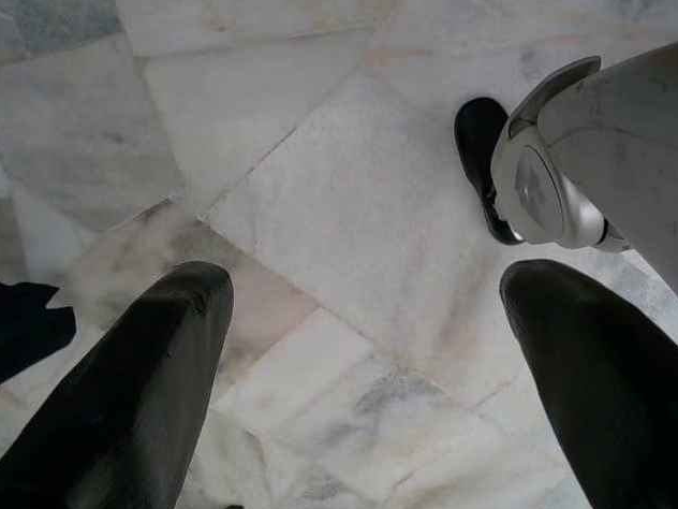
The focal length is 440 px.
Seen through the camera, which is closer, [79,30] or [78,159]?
[79,30]

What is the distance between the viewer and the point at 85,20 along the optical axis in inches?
23.54

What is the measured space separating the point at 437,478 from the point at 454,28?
0.686 m

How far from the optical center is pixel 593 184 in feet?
0.590

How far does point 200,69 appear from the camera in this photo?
0.590 m

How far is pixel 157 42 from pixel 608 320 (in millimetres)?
662

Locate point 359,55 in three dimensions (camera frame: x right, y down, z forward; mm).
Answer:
(27, -252, 554)

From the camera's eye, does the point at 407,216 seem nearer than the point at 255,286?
Yes

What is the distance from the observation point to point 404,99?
56.2cm

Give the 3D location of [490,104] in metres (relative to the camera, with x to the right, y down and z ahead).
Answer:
(0.187, -0.185, 0.538)

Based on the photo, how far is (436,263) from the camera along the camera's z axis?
620 millimetres

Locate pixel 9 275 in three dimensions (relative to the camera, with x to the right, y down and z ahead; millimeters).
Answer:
(-588, 37, 782)

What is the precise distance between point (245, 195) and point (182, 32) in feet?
0.747

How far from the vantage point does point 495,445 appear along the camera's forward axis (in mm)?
695

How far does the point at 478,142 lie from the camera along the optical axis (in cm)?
53.2

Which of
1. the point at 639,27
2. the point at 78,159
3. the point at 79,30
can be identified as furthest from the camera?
the point at 78,159

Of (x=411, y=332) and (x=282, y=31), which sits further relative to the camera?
(x=411, y=332)

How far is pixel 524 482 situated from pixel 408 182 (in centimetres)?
52.8

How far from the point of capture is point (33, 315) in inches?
25.15

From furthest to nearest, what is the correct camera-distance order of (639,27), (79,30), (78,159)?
1. (78,159)
2. (79,30)
3. (639,27)

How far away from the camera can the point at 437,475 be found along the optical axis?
2.409 feet

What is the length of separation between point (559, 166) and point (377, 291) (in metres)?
0.455

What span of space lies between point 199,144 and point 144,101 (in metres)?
0.096
